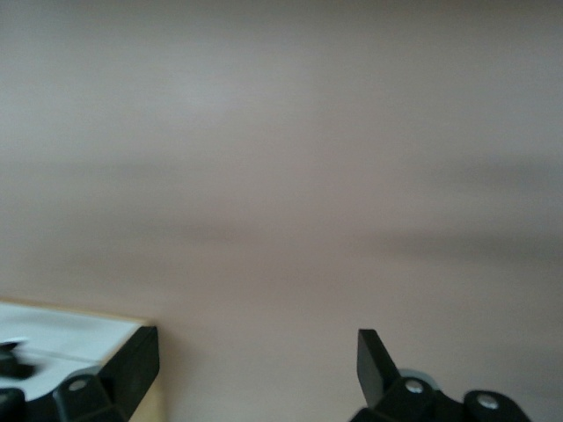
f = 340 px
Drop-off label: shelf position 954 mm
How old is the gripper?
The photo can't tell me the gripper's age.
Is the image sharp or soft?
Soft and slightly blurry
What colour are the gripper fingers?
Black
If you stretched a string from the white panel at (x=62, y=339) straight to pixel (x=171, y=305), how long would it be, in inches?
Approx. 6.8 inches.
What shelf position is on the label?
The label gives a shelf position of 954 mm.
